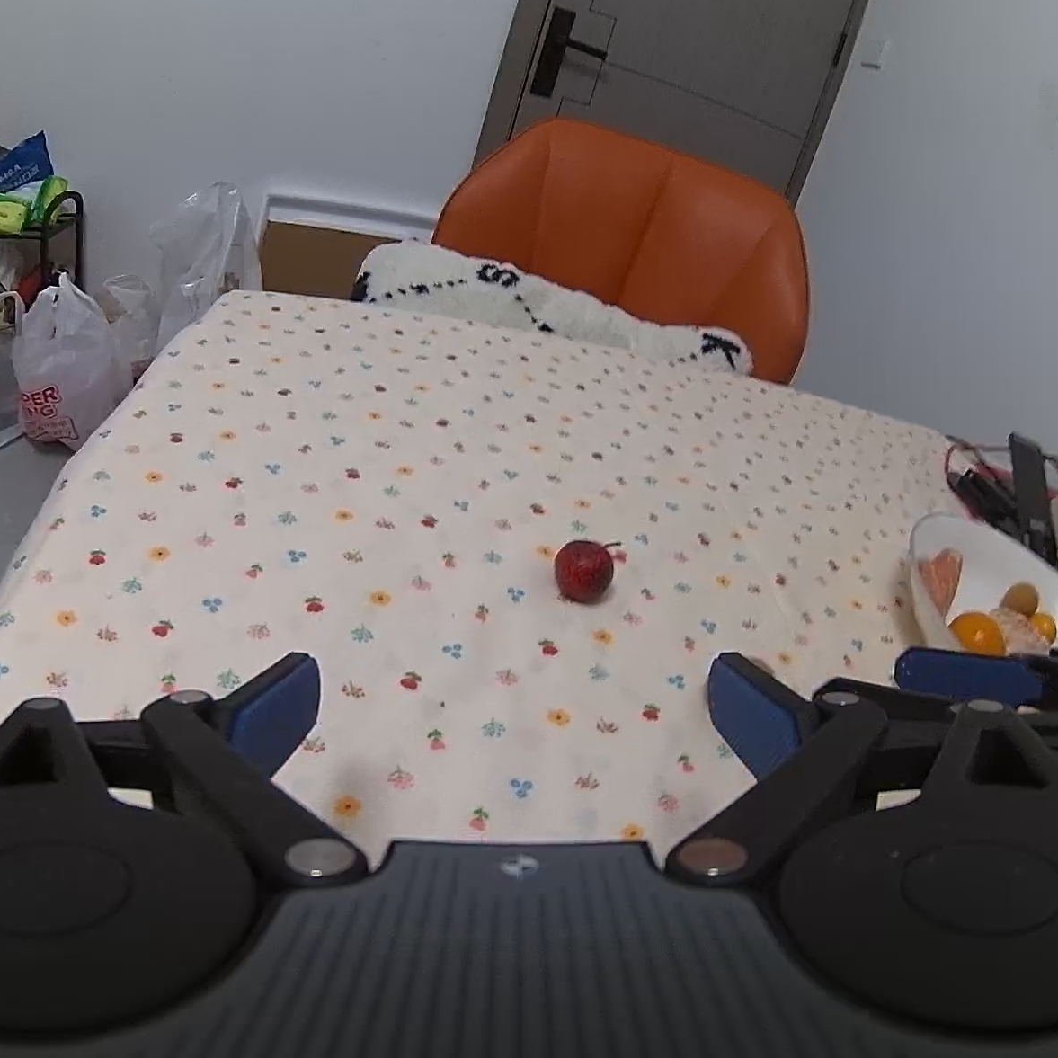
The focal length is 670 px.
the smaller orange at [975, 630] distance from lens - 271 millimeters.
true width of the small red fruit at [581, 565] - 25 millimeters.
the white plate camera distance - 362 millimeters.
